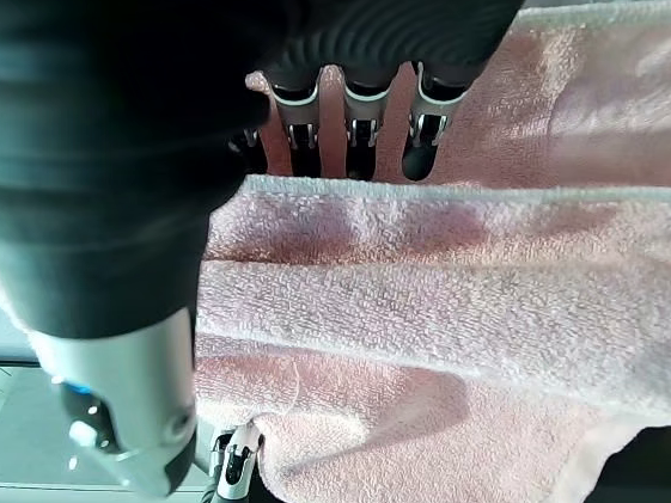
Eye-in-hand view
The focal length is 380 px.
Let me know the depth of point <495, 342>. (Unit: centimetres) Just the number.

11

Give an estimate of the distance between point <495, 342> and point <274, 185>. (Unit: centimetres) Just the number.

8

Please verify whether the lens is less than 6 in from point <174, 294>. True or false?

True.

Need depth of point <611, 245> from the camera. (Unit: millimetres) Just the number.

126

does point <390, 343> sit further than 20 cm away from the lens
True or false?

False.

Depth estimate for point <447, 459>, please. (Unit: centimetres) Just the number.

20

